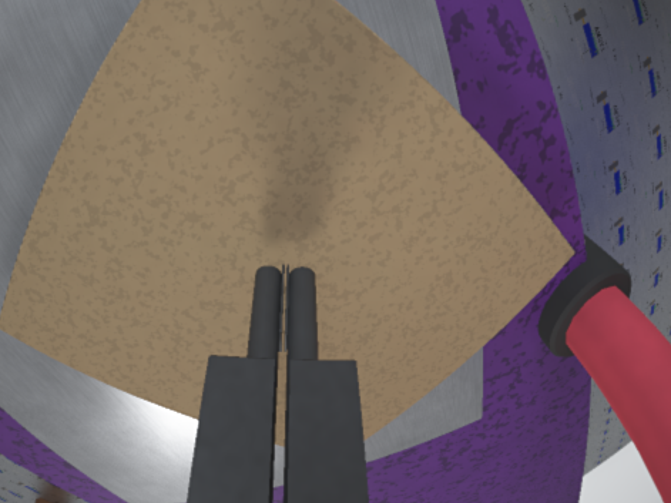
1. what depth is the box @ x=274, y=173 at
14.9 cm
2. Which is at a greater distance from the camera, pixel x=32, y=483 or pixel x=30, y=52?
pixel x=32, y=483
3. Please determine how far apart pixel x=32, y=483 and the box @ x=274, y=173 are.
238.6 cm
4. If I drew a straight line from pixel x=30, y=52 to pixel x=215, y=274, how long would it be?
13.1 cm
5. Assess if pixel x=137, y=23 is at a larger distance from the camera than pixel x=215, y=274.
no
